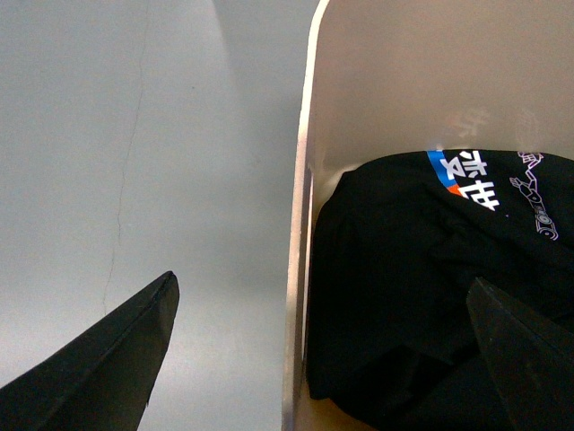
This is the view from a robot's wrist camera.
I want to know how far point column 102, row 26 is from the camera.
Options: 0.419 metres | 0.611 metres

0.419 metres

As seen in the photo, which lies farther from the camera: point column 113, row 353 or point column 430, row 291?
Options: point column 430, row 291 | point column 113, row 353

point column 430, row 291

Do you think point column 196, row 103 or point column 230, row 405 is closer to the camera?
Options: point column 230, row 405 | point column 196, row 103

point column 230, row 405

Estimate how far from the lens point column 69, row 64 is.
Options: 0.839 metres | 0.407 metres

0.407 metres

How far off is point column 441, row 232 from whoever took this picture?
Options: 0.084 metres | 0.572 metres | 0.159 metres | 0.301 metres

0.301 metres

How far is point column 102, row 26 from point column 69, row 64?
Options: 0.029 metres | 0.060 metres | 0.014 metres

0.060 metres

